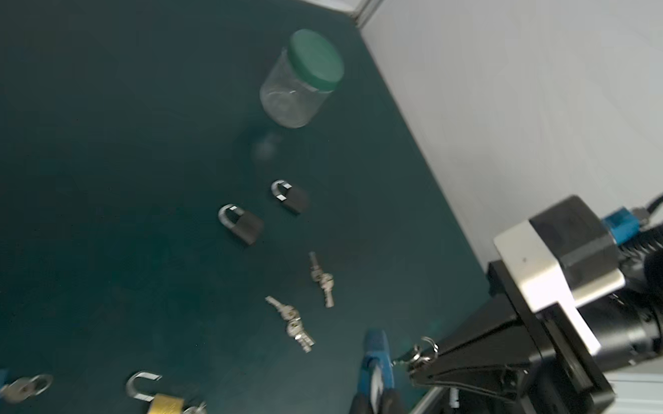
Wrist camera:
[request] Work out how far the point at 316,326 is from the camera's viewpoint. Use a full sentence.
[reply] Looking through the camera, the point at 316,326 is about 43.0 cm away.
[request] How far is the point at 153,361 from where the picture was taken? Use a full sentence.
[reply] In this image, the depth of the point at 153,361 is roughly 32.9 cm.
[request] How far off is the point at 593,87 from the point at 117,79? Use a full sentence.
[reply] As the crow flies, the point at 117,79 to the point at 593,87 is 71.5 cm.
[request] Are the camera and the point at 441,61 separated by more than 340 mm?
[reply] Yep.
